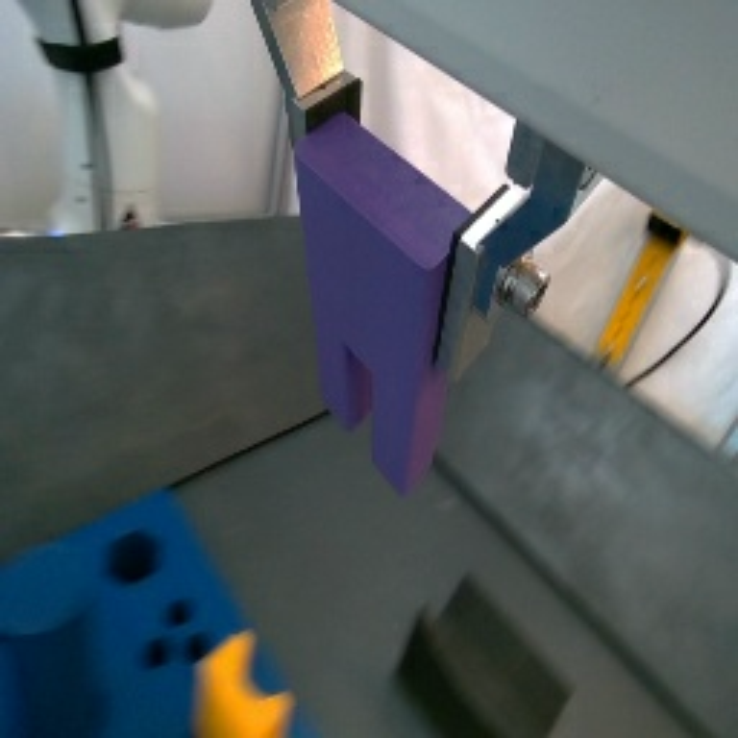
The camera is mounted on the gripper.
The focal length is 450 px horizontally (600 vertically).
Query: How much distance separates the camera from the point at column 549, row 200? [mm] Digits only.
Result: 91
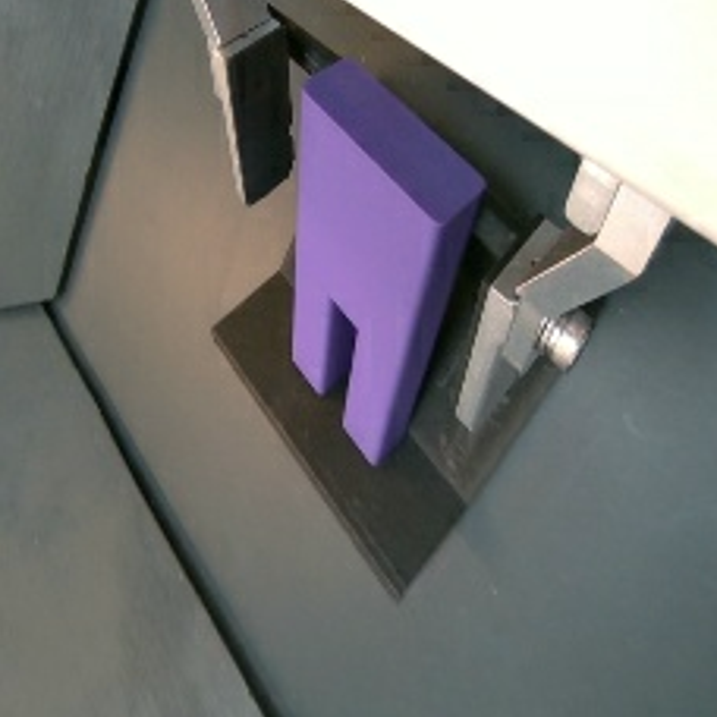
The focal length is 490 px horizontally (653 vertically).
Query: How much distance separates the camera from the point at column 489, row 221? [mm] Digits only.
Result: 169
